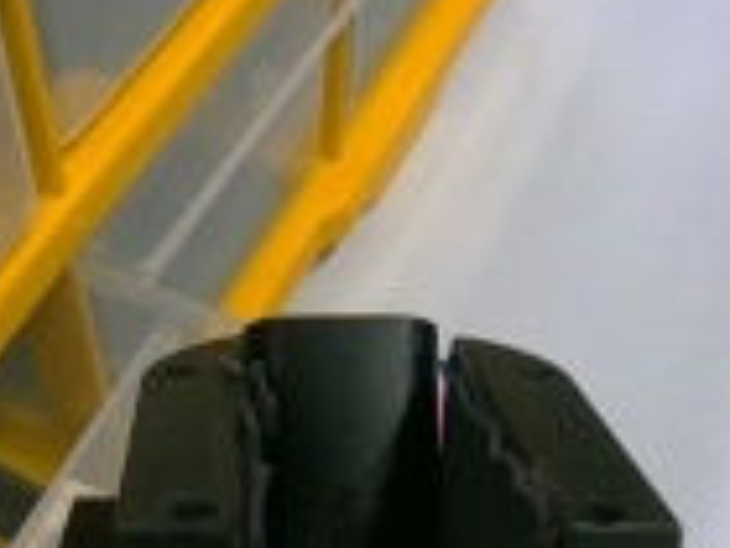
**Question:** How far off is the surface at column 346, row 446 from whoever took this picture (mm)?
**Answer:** 91

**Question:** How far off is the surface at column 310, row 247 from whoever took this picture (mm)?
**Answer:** 320

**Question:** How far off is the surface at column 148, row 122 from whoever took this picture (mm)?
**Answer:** 206

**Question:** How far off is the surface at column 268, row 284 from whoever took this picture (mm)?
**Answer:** 304

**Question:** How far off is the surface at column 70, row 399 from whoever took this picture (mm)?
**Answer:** 235

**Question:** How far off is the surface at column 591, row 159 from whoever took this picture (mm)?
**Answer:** 377

